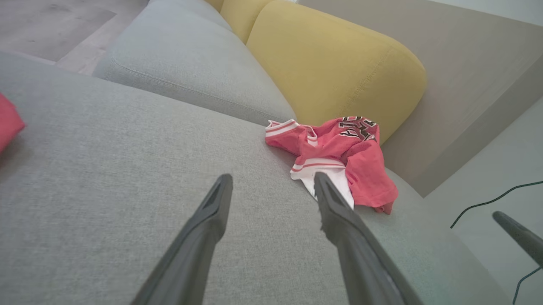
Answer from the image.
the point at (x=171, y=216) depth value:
174 mm.
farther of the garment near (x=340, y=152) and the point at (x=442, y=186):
The point at (x=442, y=186).
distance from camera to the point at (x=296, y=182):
299 mm.
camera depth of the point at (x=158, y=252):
149 mm.
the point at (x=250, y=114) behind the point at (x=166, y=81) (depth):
109 mm.
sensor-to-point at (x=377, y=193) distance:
323 mm.
